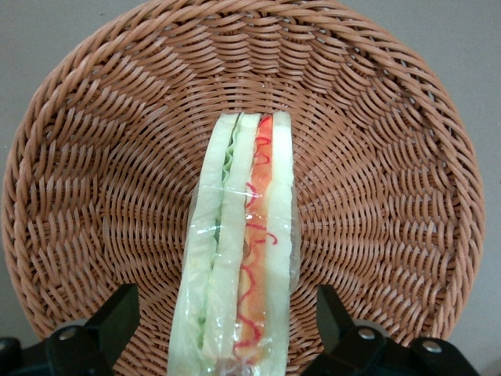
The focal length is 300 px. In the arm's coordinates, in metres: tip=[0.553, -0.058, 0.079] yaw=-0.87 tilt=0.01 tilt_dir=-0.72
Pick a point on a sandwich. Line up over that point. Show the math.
Sandwich: at (241, 258)
Spot straight below the gripper: (230, 289)
Offset right in the picture ≈ 0.007 m
Offset up in the picture ≈ 0.025 m
Picture right, in the arm's axes = (cos(yaw), sin(yaw)) = (cos(-0.87), sin(-0.87)) = (0.645, -0.764)
Picture up, in the arm's axes = (-sin(yaw), cos(yaw)) = (0.764, 0.645)
Move = offset right × picture right + offset up × picture up = 0.007 × (0.645, -0.764) + 0.025 × (0.764, 0.645) = (0.024, 0.011) m
Target = tip + move = (0.553, -0.058) + (0.024, 0.011) = (0.577, -0.047) m
Length of the move = √(0.024² + 0.011²) = 0.026 m
Lined up before moving (within 0.02 m)? 0.026 ≥ 0.02, so no
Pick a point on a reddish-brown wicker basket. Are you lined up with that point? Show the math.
Reddish-brown wicker basket: at (86, 180)
Spot straight below the gripper: (230, 289)
Offset right in the picture ≈ -0.102 m
Offset up in the picture ≈ 0.052 m
Picture right, in the arm's axes = (cos(yaw), sin(yaw)) = (cos(-0.87), sin(-0.87)) = (0.645, -0.764)
Picture up, in the arm's axes = (-sin(yaw), cos(yaw)) = (0.764, 0.645)
Move = offset right × picture right + offset up × picture up = -0.102 × (0.645, -0.764) + 0.052 × (0.764, 0.645) = (-0.026, 0.111) m
Target = tip + move = (0.553, -0.058) + (-0.026, 0.111) = (0.527, 0.053) m
Length of the move = √((-0.026)² + 0.111²) = 0.114 m
Lined up (within 0.02 m)? 0.114 ≥ 0.02, so no
